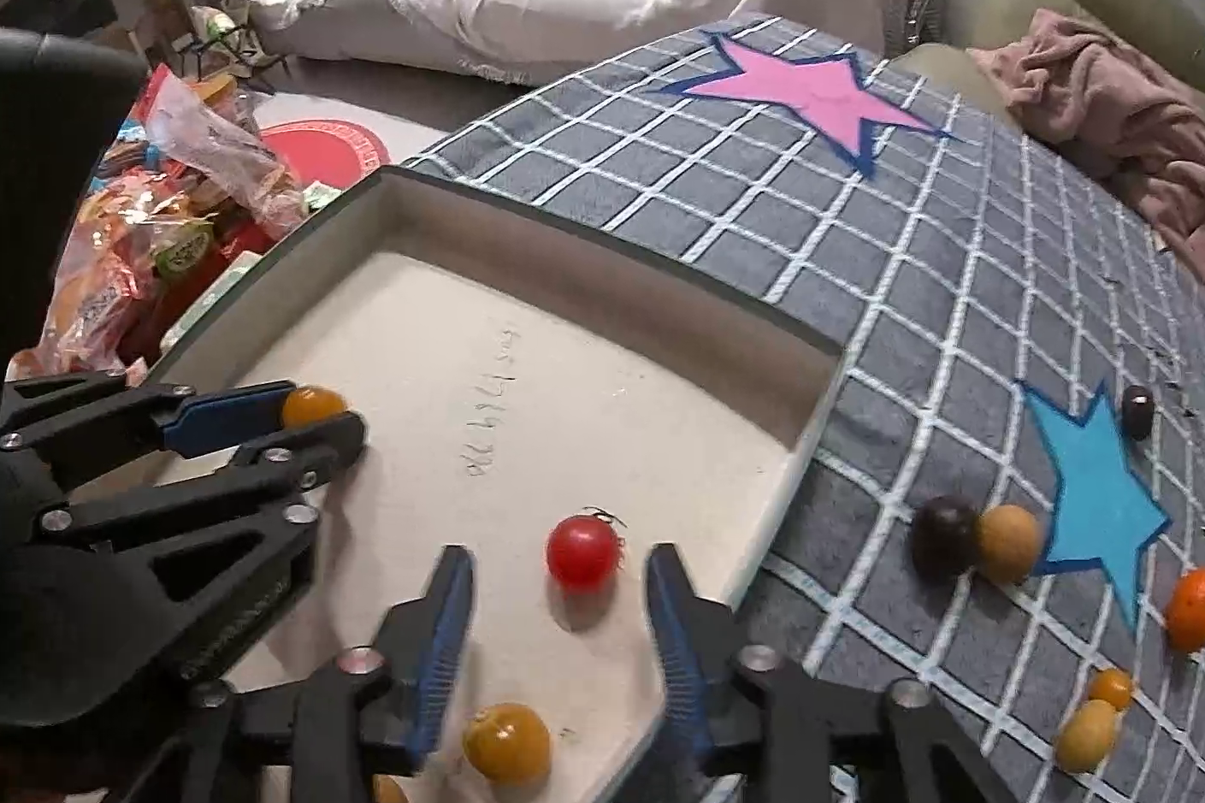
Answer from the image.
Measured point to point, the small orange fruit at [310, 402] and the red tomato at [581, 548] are 9.9 cm apart.
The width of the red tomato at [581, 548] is 1.9 cm.
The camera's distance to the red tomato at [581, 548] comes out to 13.4 cm.
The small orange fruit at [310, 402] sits 16.0 cm from the camera.
